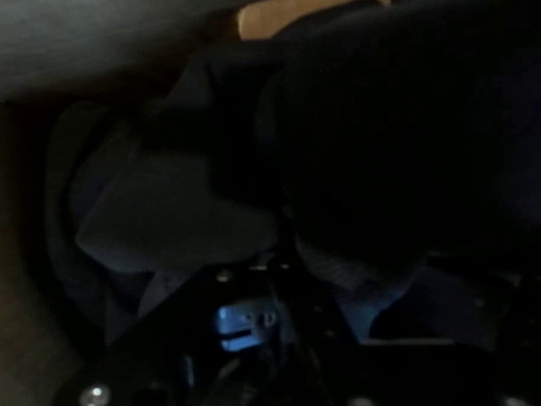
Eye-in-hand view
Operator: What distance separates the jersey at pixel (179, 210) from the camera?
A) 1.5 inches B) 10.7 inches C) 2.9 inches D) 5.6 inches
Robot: D
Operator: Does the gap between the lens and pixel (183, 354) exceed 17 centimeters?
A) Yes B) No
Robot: B
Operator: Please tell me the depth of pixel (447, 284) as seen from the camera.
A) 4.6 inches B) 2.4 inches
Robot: A
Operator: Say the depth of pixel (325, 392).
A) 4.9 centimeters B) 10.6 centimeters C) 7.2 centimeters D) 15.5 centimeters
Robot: C
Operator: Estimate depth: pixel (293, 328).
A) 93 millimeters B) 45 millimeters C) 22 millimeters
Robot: A
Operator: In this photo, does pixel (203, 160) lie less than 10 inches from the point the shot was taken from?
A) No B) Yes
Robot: B
